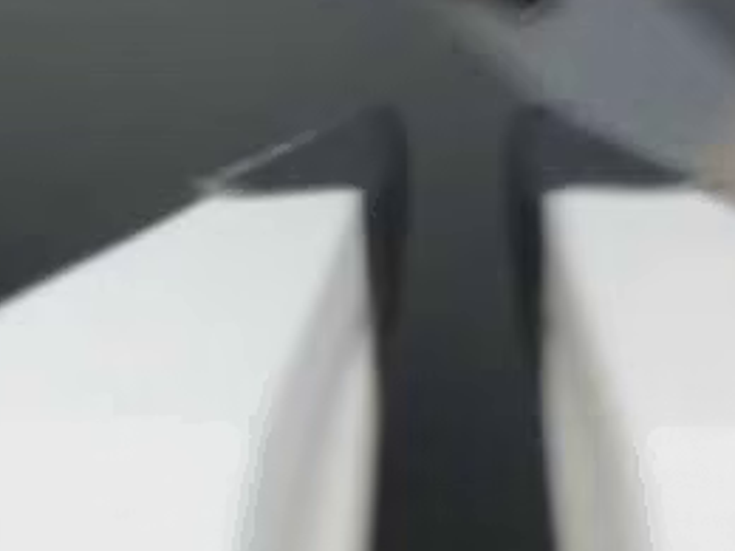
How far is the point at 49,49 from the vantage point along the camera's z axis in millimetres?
432

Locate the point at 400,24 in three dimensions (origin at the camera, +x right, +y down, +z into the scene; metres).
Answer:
(0.008, -0.061, 0.434)

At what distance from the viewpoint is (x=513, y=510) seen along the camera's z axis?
1.209ft

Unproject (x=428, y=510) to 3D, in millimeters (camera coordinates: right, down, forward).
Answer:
(12, 48, 369)

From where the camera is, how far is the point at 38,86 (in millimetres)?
426

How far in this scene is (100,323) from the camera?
0.272ft

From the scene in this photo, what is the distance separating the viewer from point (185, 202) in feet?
1.342

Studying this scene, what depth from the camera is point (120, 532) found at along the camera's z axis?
0.064 m

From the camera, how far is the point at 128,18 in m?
0.436

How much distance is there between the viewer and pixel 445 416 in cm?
38.0

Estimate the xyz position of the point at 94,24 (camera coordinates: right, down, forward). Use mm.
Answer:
(-66, -61, 435)

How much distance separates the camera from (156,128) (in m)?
0.419
